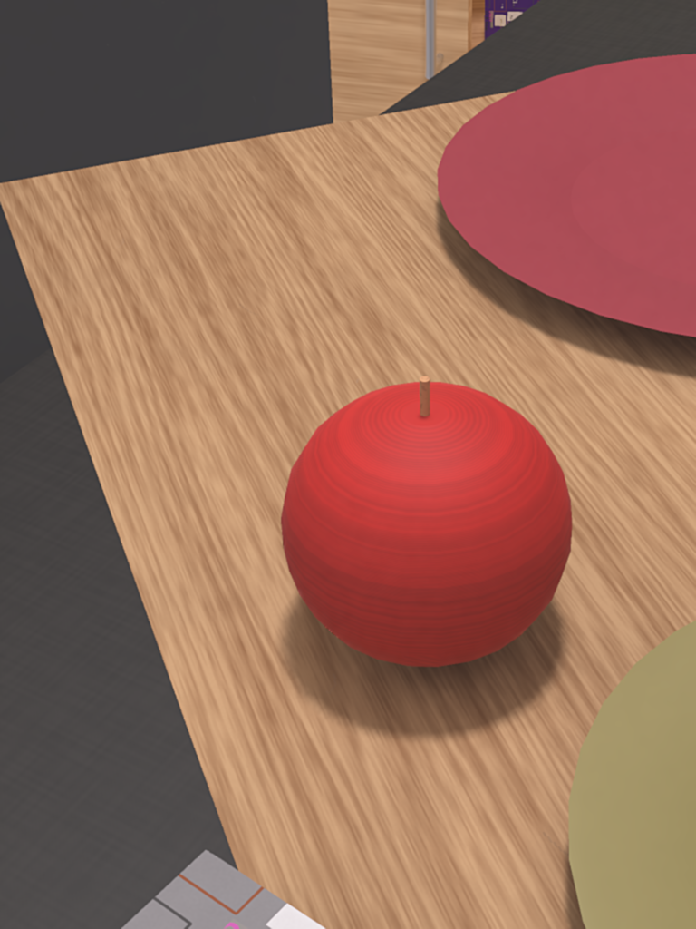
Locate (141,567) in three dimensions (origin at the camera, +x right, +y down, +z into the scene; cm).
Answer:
(-6.0, 3.0, 43.8)

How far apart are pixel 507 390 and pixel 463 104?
237 mm

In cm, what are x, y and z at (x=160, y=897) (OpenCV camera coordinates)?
(-4.0, 9.3, 32.3)

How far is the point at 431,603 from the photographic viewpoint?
36.1 cm

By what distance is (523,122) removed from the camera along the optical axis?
0.646 meters

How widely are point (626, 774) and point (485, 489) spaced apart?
7.4cm

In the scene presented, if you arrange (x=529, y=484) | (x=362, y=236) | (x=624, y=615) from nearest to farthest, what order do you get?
(x=529, y=484) < (x=624, y=615) < (x=362, y=236)

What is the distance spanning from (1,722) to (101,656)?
0.108 feet

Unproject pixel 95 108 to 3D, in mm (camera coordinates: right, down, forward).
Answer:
(-143, -202, 856)

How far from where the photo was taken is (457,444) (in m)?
0.365

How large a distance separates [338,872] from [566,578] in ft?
0.391

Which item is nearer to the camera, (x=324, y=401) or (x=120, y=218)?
(x=324, y=401)

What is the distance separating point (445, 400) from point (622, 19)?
464 millimetres

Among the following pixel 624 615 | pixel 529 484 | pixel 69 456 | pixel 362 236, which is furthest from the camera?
pixel 362 236

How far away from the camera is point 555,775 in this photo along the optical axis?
0.369m

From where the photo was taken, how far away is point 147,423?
0.497m

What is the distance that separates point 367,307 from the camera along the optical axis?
0.552 metres

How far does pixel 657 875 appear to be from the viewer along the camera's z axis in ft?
1.081

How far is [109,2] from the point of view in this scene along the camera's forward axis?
839 mm

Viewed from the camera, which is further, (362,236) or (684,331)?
(362,236)

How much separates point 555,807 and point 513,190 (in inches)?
12.05

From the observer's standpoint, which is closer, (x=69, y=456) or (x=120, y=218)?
(x=69, y=456)

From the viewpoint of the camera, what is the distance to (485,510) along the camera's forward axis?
359 millimetres
